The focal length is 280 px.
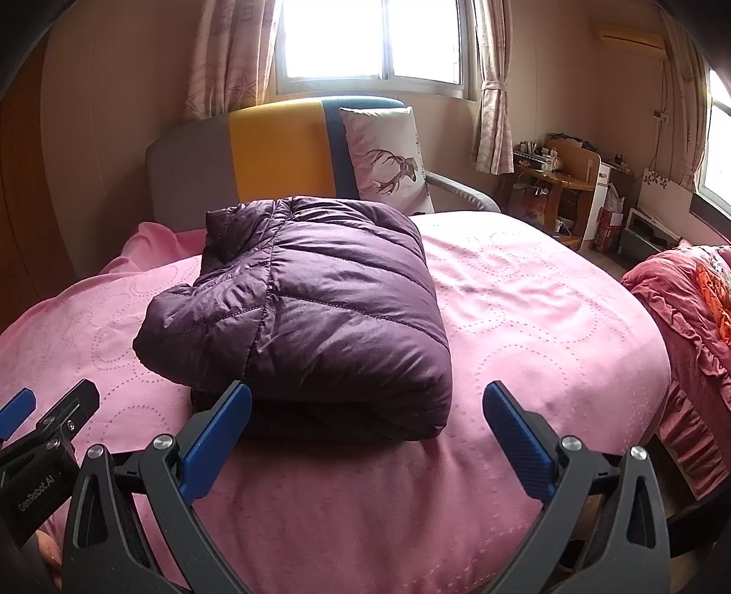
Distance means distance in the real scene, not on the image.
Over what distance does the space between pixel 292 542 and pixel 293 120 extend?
116.6cm

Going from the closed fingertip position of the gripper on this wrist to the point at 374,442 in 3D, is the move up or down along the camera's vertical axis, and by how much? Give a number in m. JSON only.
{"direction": "down", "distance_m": 0.066}

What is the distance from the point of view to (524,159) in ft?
4.507

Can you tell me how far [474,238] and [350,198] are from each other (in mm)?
683

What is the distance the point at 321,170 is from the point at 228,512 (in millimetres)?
1081

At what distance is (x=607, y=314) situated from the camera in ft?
0.981

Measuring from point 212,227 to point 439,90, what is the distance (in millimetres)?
1650

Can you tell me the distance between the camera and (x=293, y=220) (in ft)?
0.903

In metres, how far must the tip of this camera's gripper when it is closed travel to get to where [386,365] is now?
0.028

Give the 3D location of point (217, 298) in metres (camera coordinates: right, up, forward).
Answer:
(-0.097, 0.005, 0.167)

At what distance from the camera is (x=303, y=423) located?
0.180m

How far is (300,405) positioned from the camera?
181 millimetres

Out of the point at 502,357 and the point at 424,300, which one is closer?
the point at 424,300

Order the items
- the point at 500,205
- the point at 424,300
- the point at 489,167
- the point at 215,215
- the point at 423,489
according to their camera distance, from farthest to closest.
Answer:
the point at 500,205
the point at 489,167
the point at 215,215
the point at 424,300
the point at 423,489

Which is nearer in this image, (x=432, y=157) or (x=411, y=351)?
(x=411, y=351)

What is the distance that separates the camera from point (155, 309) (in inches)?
5.67

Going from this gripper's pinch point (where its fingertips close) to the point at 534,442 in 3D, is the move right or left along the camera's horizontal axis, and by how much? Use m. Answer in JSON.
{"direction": "right", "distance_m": 0.051}

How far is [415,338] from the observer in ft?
0.566

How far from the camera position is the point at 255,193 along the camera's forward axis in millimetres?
935

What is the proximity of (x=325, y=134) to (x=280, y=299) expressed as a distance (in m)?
1.012

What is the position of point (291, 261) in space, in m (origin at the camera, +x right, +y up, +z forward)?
(-0.057, 0.035, 0.210)

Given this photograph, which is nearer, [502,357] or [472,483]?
[472,483]

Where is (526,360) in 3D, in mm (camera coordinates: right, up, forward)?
(167, -56, 254)

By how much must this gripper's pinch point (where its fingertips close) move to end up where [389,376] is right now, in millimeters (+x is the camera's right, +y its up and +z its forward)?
(12, -2, 24)

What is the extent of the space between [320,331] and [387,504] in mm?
126

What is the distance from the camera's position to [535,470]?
6.3 cm

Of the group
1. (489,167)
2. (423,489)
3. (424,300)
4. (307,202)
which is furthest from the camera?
(489,167)
